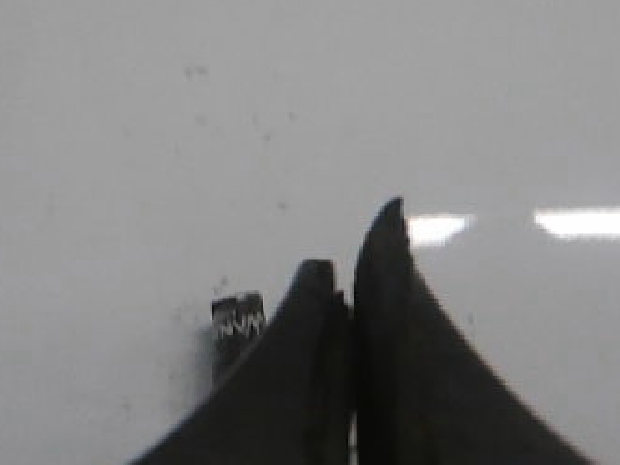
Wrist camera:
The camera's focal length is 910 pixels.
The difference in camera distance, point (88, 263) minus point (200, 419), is 29.5 centimeters.
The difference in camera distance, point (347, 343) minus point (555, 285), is -25.8 centimeters.
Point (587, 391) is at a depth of 37.1 centimeters.
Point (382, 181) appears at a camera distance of 37.6 centimeters.
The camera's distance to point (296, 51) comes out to 38.0 centimeters.
